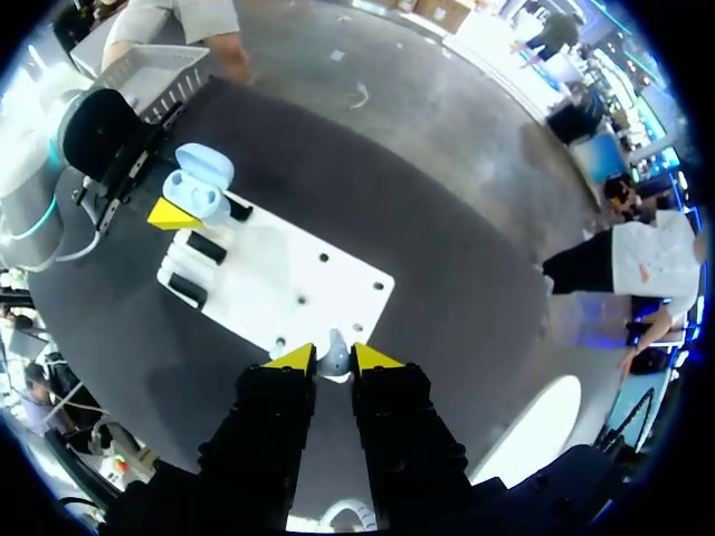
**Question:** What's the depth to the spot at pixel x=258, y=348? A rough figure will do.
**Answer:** 28 cm.

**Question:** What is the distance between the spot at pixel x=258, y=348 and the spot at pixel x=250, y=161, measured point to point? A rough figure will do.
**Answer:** 26 cm.

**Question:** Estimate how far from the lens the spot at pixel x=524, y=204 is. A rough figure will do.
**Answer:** 128 cm.

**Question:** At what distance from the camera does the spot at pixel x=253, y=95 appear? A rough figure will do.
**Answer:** 31 cm.

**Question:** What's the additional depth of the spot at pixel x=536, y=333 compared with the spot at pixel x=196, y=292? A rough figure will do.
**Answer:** 10 cm.

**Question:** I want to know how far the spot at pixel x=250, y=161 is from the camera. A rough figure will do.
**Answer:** 30 cm.

